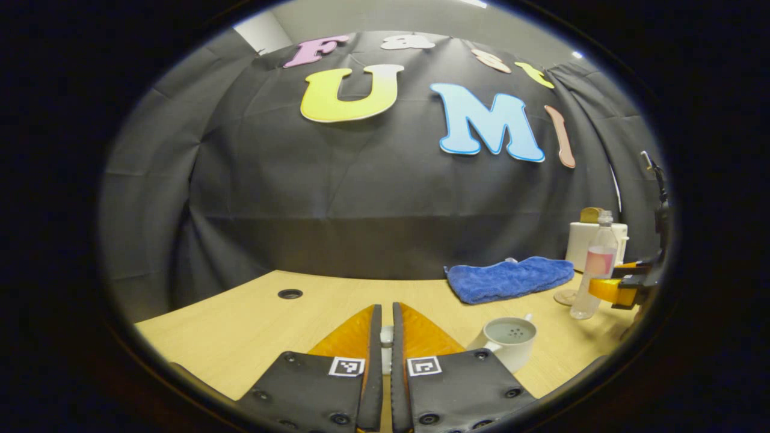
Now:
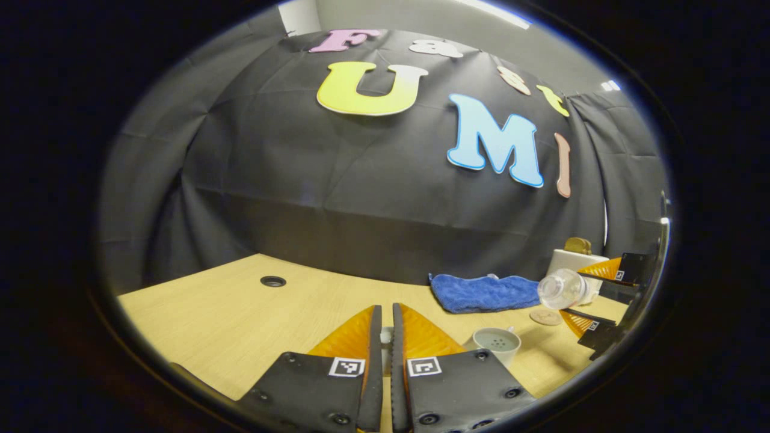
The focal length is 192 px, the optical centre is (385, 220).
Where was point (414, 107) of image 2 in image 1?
[397, 104]
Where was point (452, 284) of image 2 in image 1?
[467, 274]
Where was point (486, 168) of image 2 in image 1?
[483, 150]
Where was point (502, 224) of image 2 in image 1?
[511, 206]
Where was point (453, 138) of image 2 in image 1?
[443, 127]
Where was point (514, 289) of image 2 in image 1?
[535, 271]
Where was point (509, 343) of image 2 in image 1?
[527, 332]
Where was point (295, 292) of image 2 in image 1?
[311, 301]
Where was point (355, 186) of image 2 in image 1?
[355, 191]
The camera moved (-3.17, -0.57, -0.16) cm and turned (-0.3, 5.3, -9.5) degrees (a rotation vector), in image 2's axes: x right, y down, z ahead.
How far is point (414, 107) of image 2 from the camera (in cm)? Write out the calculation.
Same point in image 1: (397, 104)
Lens distortion: too large to triangulate
Depth ≈ 49.0 cm
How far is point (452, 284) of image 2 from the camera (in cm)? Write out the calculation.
Same point in image 1: (467, 274)
Lens distortion: too large to triangulate
Depth ≈ 45.3 cm
